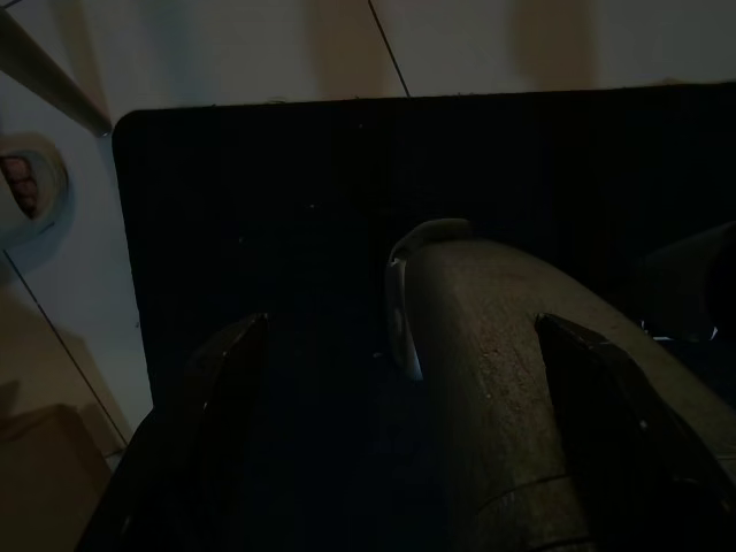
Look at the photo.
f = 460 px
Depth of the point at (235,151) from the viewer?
about 58.3 cm
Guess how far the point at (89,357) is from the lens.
about 61.9 cm
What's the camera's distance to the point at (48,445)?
about 54.1 cm
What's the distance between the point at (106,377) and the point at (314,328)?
about 29.6 cm
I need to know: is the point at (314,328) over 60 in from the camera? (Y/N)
N
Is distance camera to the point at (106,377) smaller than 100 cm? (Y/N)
Y
